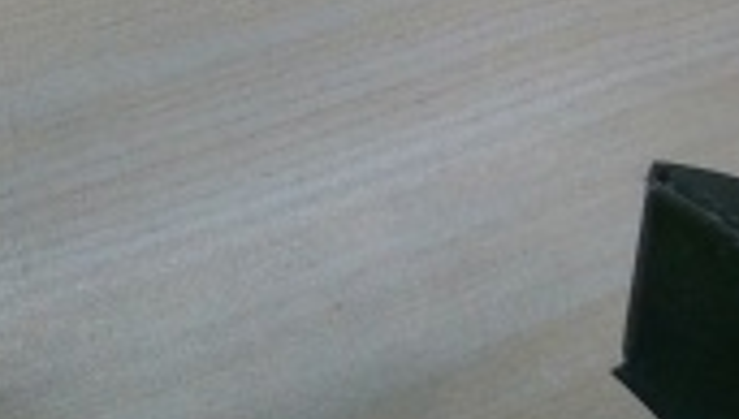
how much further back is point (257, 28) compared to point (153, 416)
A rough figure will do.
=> 31 mm
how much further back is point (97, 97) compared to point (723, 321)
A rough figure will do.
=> 47 mm
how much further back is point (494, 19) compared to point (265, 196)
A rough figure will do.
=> 27 mm
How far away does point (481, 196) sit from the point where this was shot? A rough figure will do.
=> 144 mm
